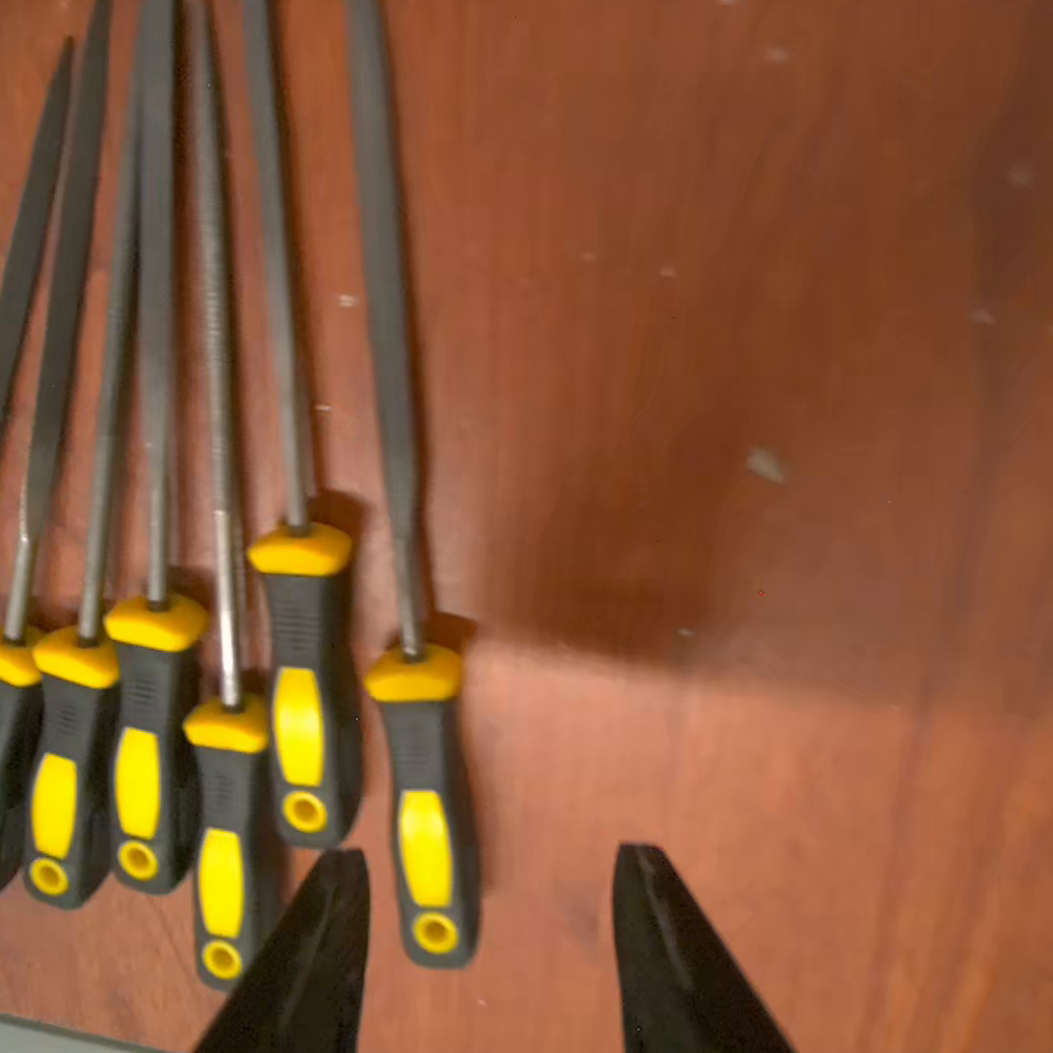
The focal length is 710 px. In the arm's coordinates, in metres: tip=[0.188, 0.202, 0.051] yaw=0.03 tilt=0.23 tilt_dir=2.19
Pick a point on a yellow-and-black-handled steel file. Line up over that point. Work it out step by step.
Yellow-and-black-handled steel file: at (423, 798)
Where the gripper would land: (536, 708)
Gap right in the image ≈ -0.019 m
Gap up in the image ≈ -0.012 m
Image right, in the arm's axes = (cos(yaw), sin(yaw)) = (cos(0.03), sin(0.03)) = (1.000, 0.030)
Image up, in the arm's axes = (-sin(yaw), cos(yaw)) = (-0.030, 1.000)
Move = gap right * image right + gap up * image up = -0.019 * (1.000, 0.030) + (-0.012) * (-0.030, 1.000) = (-0.019, -0.013) m
Goal = tip + move = (0.188, 0.202) + (-0.019, -0.013) = (0.169, 0.189) m
Distance to move = sqrt((-0.019)^2 + (-0.013)^2) = 0.023 m
Lined up before moving (within 0.02 m)? 0.023 >= 0.02, so no
